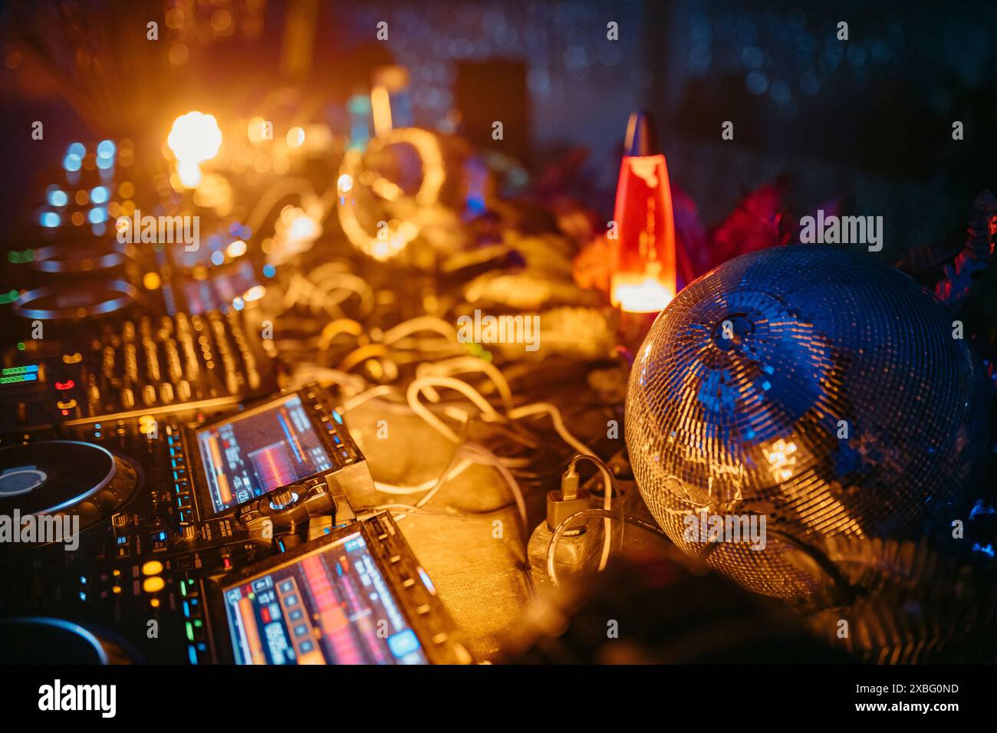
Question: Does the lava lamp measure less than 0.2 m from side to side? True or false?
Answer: true

